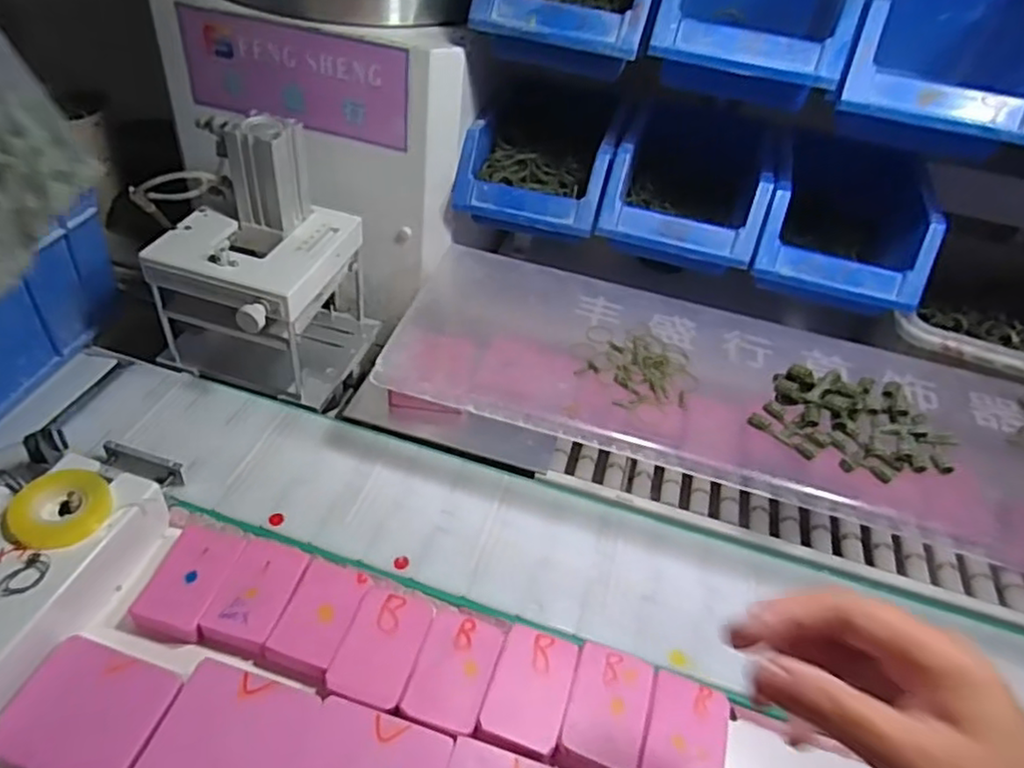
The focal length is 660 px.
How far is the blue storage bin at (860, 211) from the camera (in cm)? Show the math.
Endpoints: (771, 203), (941, 247)
Actual span: about 14.6 cm
Span in pixels = sqrt((941 - 771)^2 + (247 - 203)^2) = 176 px
Distance = focal length * actual span / span in pixels = 660 * 14.6 / 176 = 54.8 cm
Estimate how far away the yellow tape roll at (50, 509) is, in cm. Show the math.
Endpoints: (5, 509), (113, 509)
Actual span: about 6.8 cm
Span in pixels = 113 - 5 = 108 px
Distance = focal length * actual span / span in pixels = 660 * 6.8 / 108 = 41.6 cm
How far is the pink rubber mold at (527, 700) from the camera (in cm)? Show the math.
Endpoints: (550, 633), (511, 749)
Actual span: about 7.3 cm
Span in pixels = sqrt((550 - 511)^2 + (749 - 633)^2) = 122 px
Distance = focal length * actual span / span in pixels = 660 * 7.3 / 122 = 39.5 cm
